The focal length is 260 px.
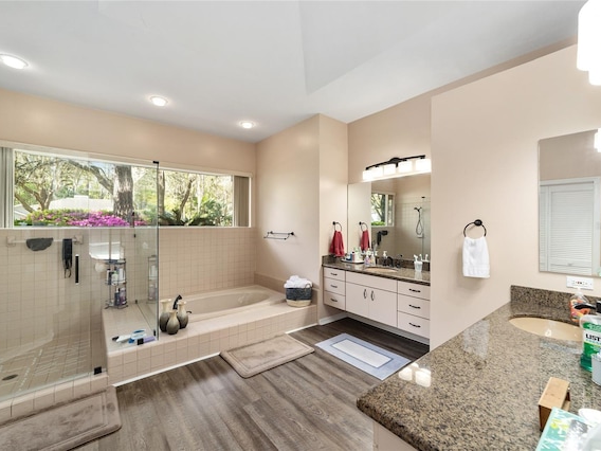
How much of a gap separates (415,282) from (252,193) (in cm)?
306

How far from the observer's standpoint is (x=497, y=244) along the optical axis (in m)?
1.91

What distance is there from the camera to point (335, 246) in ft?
11.6

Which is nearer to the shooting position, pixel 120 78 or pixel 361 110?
pixel 120 78

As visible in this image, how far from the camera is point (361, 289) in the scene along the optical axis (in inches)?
122

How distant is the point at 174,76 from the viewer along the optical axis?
2528 millimetres

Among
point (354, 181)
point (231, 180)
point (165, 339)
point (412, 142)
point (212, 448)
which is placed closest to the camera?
point (212, 448)

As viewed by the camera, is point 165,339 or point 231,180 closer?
point 165,339

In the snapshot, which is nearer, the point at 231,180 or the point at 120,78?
the point at 120,78

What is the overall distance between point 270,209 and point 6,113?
3.19 meters

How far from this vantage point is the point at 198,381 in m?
2.26

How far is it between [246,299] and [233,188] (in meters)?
1.87

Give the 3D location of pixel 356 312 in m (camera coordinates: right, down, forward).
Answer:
(0.68, 1.06, 3.18)

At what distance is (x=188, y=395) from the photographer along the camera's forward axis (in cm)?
208

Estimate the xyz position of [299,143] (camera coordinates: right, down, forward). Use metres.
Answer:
(-0.01, -1.18, 3.71)

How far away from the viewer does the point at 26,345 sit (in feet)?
8.38

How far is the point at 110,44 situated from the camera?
81.1 inches

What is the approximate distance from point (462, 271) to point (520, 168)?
0.81 meters

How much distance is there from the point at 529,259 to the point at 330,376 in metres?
1.79

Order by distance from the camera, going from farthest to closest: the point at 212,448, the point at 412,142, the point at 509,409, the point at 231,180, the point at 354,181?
the point at 231,180, the point at 354,181, the point at 412,142, the point at 212,448, the point at 509,409

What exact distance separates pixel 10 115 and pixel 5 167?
55 centimetres

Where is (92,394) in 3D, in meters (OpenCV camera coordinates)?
(-1.67, 1.35, 2.04)

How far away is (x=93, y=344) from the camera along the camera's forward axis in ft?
8.37
